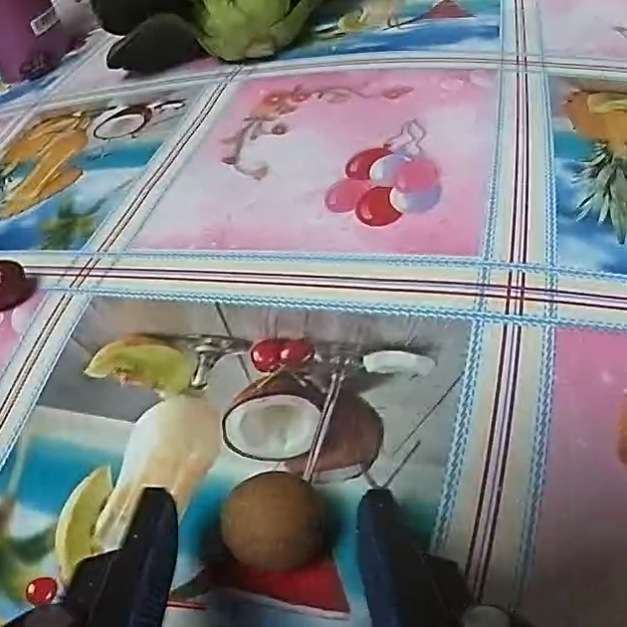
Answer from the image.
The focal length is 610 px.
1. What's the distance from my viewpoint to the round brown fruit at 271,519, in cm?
11.5 centimeters
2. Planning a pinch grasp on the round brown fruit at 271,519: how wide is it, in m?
0.021 meters
